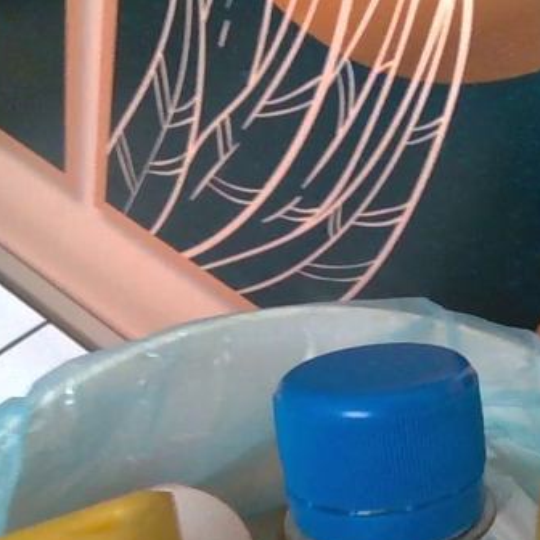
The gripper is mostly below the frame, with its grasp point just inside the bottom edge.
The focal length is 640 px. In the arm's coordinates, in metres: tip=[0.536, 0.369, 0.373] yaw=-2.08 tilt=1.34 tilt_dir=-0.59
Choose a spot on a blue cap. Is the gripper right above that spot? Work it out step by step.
Blue cap: at (380, 423)
Going straight down, the gripper lands at: (355, 520)
Offset right in the image ≈ -0.002 m
Offset up in the image ≈ 0.005 m
Image right, in the arm's axes = (cos(yaw), sin(yaw)) = (cos(-2.08), sin(-2.08)) = (-0.487, -0.873)
Image up, in the arm's axes = (-sin(yaw), cos(yaw)) = (0.873, -0.487)
Move = offset right × image right + offset up × image up = -0.002 × (-0.487, -0.873) + 0.005 × (0.873, -0.487) = (0.005, -0.001) m
New position = tip + move = (0.536, 0.369) + (0.005, -0.001) = (0.541, 0.368) m
Length of the move = √(0.005² + (-0.001)²) = 0.005 m
Lined up (within 0.02 m)? 0.005 < 0.02, so yes
